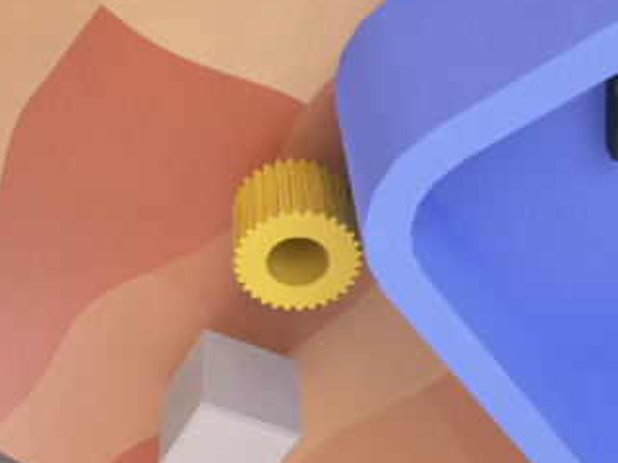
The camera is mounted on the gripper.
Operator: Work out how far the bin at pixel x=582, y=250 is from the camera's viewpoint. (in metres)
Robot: 0.219
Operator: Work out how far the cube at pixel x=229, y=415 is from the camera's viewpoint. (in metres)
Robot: 0.212
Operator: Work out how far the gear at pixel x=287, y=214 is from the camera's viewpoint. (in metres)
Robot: 0.186
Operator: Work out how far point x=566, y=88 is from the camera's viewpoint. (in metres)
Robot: 0.137
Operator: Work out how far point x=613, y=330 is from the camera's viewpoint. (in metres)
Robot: 0.235
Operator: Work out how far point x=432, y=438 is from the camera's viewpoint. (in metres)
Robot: 0.260
